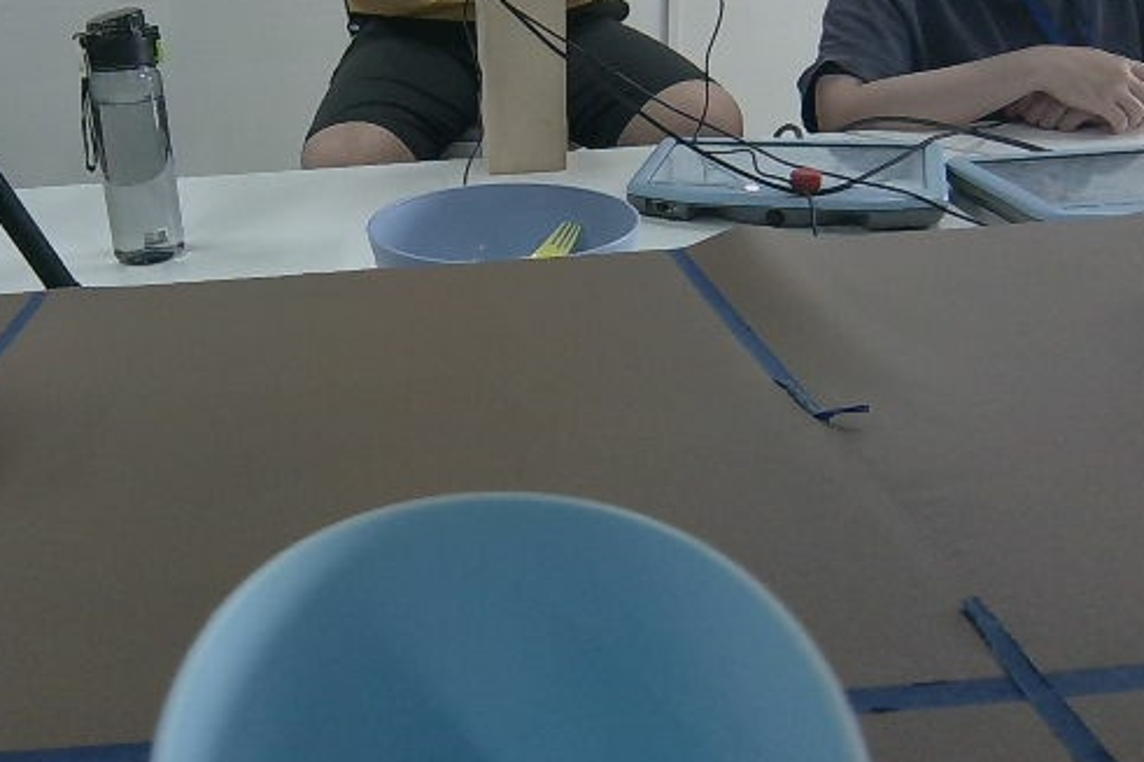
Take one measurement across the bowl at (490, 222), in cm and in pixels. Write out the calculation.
Actual size ≈ 19.6 cm
Edges: (368, 230), (635, 211)
Size in pixels = √((635 − 368)² + (230 − 211)²) = 268 px
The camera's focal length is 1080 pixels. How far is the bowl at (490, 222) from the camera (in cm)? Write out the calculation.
Depth = focal length × actual size / size in pixels = 1080 × 19.6 / 268 = 79.0 cm
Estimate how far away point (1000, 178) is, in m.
1.044
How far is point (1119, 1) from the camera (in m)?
1.426
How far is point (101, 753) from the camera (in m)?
0.311
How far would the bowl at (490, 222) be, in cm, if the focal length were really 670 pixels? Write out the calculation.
Depth = focal length × actual size / size in pixels = 670 × 19.6 / 268 = 49.0 cm
